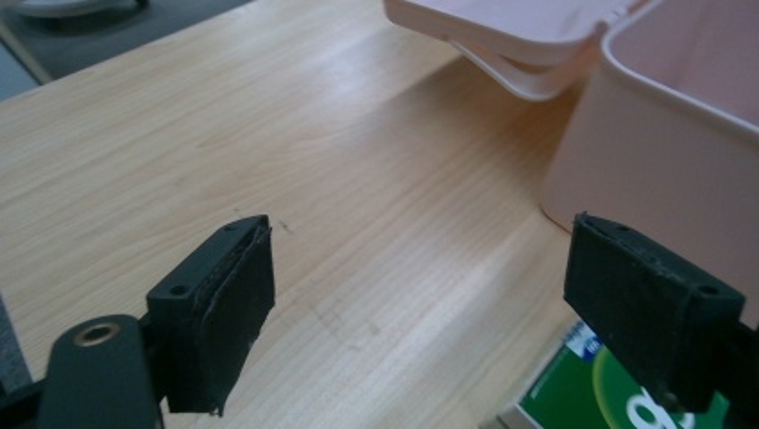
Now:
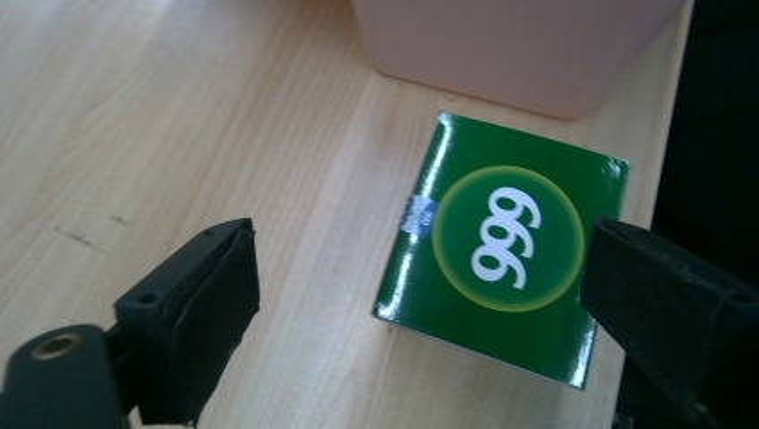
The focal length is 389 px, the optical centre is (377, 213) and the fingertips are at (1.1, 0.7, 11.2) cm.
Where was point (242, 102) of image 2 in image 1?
[420, 185]
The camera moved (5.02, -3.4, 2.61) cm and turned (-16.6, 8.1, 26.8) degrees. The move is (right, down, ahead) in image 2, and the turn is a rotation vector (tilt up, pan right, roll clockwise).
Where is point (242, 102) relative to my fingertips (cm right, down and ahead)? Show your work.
In image 1: (420, 185)
Lens distortion: small
Corrected for the turn = (420, 185) rotated by (16.6, -8.1, -26.8) degrees = (322, 65)
Disparity in x = 322 - 242 = 80 px
Pixels from centre = 322 - 377 = -55 px
Depth = (focal length * move right - pixels from centre * move ahead) / disparity = (389 * 5.02 - (-55) * 2.61) / 80 = (1952.78 - (-143.55)) / 80 = 2096.33 / 80 = 26.2 cm
Right of the camera = (x - centre x) * depth / focal length = (242 - 377) * 26.2 / 389 = -9.1 cm
Down from the camera = (y - centre y) * depth / focal length = (102 - 213) * 26.2 / 389 = -7.5 cm
From the fingertips = (right, down, depth) - fingertips = (-9.1, -7.5, 26.2) - (1.1, 0.7, 11.2) = (-10.2, -8.2, 15.0) cm
Between the fingers? no
